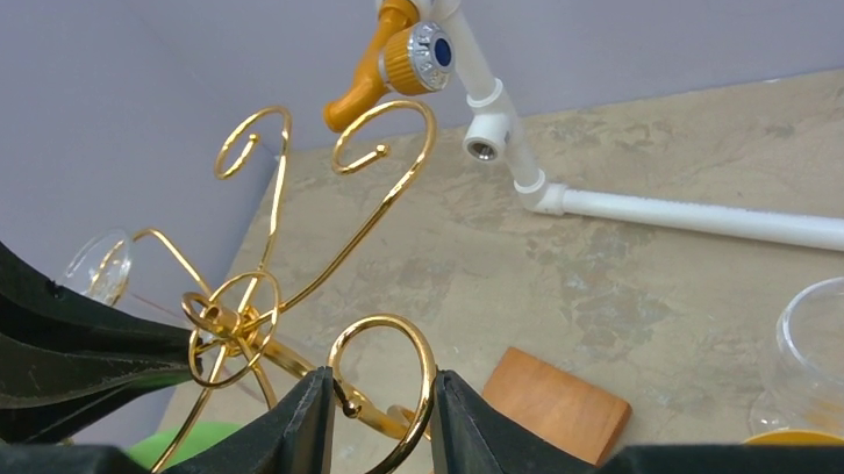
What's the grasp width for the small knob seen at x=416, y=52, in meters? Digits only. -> 0.042
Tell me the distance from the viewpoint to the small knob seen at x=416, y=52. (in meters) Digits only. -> 0.275
